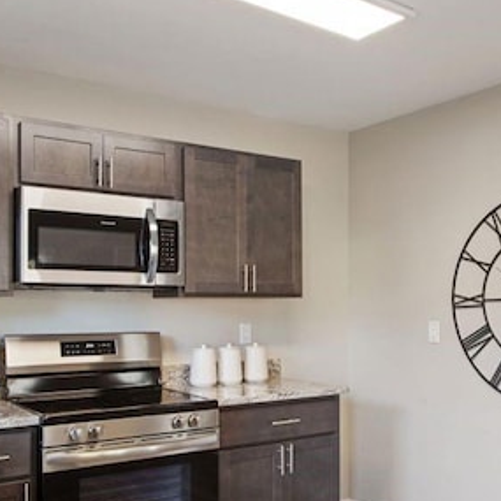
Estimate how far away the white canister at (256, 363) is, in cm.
372.3
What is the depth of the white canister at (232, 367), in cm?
360.4
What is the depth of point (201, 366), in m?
3.531
